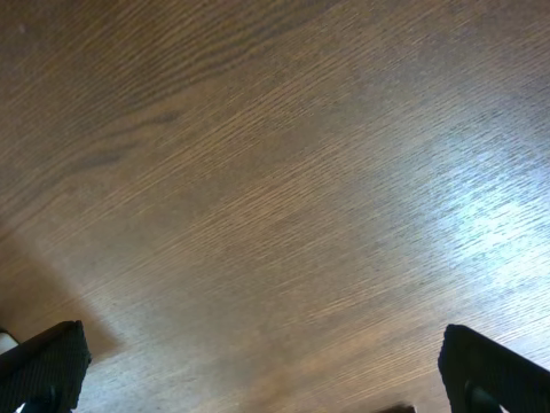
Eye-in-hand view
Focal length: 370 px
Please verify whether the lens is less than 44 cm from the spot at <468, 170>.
Yes

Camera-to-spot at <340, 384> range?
Approximately 33.2 cm.

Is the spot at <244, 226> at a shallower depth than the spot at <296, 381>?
Yes

